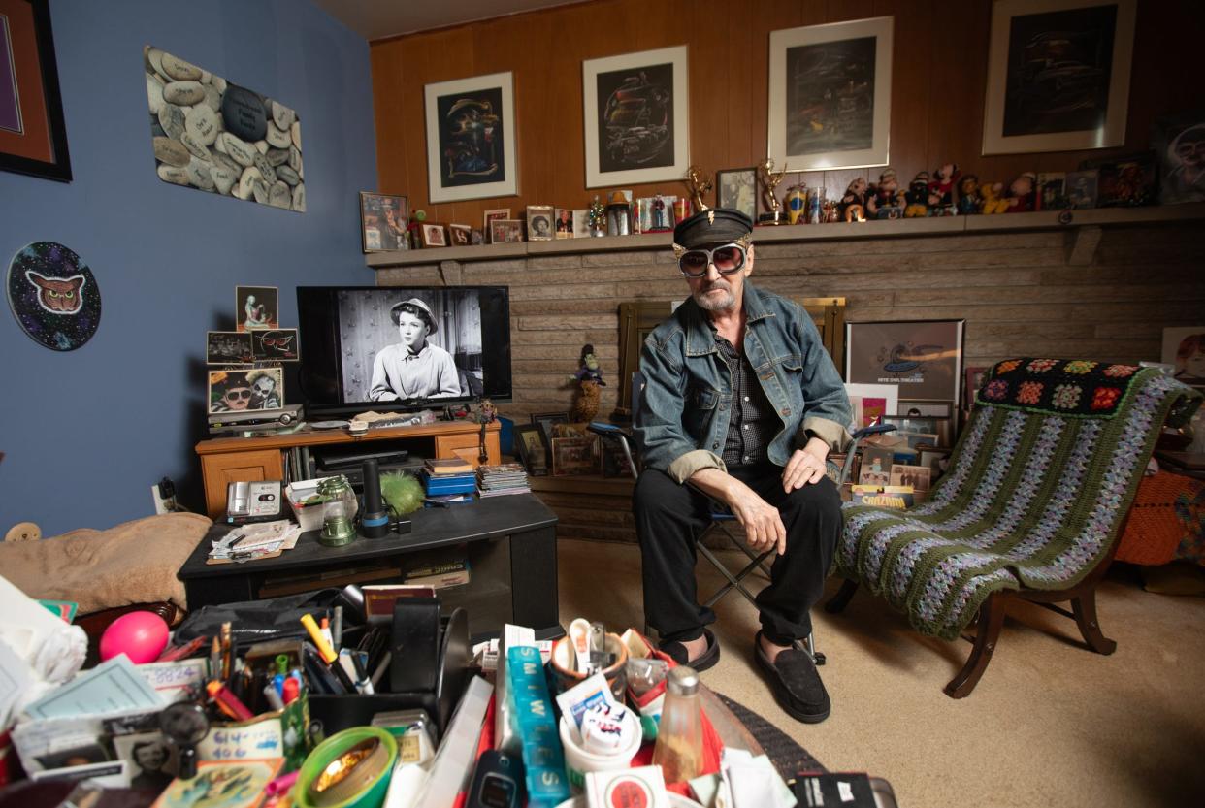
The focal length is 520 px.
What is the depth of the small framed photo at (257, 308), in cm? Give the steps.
Opposite edges: (252, 286), (252, 330)
Actual span ≈ 18.3 cm
Span in the image = 330 - 286 = 44 px
Distance from the camera = focal length · actual span / span in the image = 520 · 18.3 / 44 = 216.3 cm
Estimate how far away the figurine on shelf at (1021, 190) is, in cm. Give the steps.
Opposite edges: (1023, 172), (1023, 212)
Actual span ≈ 18.1 cm
Span in the image = 212 - 172 = 40 px
Distance from the camera = focal length · actual span / span in the image = 520 · 18.1 / 40 = 235.3 cm
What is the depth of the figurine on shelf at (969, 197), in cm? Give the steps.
Opposite edges: (968, 174), (968, 214)
Actual span ≈ 18.8 cm
Span in the image = 214 - 174 = 40 px
Distance from the camera = focal length · actual span / span in the image = 520 · 18.8 / 40 = 244.4 cm
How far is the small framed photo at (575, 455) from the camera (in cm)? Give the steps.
Opposite edges: (551, 456), (600, 456)
Actual span ≈ 25.4 cm
Span in the image = 600 - 551 = 49 px
Distance from the camera = focal length · actual span / span in the image = 520 · 25.4 / 49 = 269.6 cm
